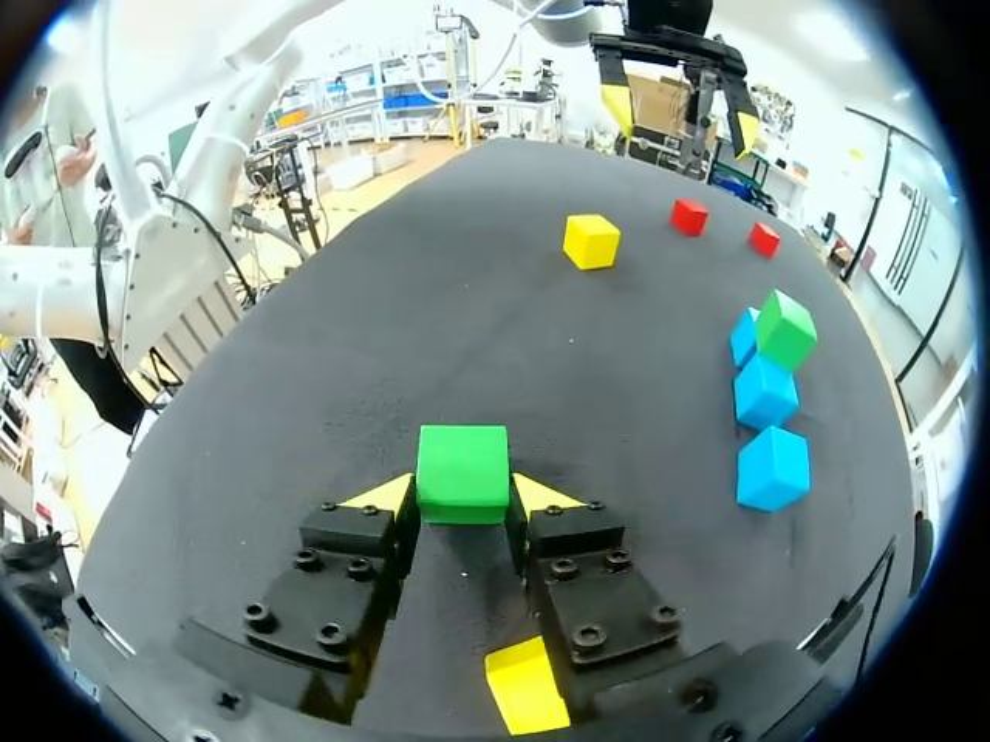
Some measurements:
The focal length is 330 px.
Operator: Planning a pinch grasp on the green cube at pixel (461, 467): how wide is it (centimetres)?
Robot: Maybe 2.9 cm.
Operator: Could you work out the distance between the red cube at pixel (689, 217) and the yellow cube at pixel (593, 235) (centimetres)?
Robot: It comes to 16.9 cm.
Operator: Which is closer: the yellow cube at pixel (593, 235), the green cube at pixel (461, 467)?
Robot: That's the green cube.
